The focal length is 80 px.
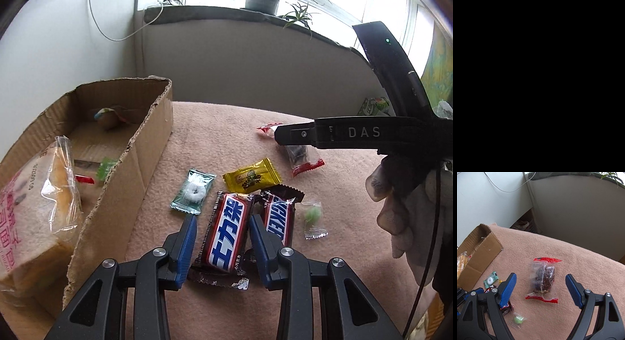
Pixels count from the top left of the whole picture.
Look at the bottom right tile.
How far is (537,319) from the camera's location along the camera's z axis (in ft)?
0.35

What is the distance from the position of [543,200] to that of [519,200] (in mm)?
188

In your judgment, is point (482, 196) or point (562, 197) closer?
point (482, 196)

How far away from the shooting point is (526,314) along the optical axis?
0.11m

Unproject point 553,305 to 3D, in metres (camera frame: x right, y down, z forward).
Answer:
(0.022, 0.084, 0.115)

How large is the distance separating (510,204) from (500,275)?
464mm

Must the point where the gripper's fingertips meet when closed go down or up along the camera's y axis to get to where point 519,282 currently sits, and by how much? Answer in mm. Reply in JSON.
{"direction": "down", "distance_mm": 21}

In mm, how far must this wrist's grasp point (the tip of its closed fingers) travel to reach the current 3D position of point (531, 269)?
30

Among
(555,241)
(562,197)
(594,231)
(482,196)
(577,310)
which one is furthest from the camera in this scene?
(594,231)

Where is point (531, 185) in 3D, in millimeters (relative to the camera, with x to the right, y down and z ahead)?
(-65, -521, 418)

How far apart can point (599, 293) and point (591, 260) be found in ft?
0.23

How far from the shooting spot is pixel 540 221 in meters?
0.72

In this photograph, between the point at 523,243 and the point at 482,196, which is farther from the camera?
the point at 482,196

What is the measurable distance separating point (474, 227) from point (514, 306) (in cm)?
39.6

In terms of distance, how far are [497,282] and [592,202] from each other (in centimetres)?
59.6

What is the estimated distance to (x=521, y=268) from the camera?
162 mm

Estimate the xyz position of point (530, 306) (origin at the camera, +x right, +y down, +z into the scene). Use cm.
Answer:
(-1.8, 8.9, 12.1)

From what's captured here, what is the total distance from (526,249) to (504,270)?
0.07 m

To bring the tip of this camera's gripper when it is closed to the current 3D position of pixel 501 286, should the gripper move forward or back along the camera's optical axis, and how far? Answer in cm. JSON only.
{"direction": "back", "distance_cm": 5.2}

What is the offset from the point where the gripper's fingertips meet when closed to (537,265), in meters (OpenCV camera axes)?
(-0.007, -0.015, 0.013)

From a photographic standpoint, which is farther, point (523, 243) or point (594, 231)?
point (594, 231)

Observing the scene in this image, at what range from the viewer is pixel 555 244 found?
17.9 cm

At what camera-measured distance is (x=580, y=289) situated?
7.4 cm

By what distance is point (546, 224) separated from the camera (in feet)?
2.36

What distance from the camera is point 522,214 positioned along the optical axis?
54.3cm

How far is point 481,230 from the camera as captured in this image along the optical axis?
0.794ft

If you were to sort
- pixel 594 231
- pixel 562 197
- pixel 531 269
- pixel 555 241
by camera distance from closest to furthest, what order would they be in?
pixel 531 269 < pixel 555 241 < pixel 562 197 < pixel 594 231
